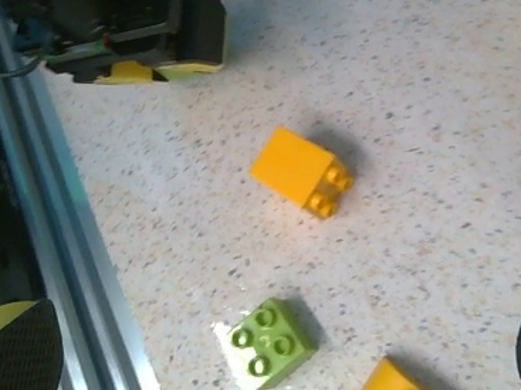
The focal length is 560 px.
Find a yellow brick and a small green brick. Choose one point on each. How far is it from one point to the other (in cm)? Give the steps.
Yellow brick: at (303, 170), depth ≈ 28.4 cm
Small green brick: at (269, 335), depth ≈ 27.2 cm
Gap across the image ≈ 8.2 cm
Depth gap = 28.4 - 27.2 = 1.2 cm
Total distance = √(gap across the image² + depth gap²) = √(8.2² + 1.2²) = 8.3 cm
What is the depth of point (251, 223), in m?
0.320
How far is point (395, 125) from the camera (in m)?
0.307
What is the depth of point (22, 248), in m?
0.373
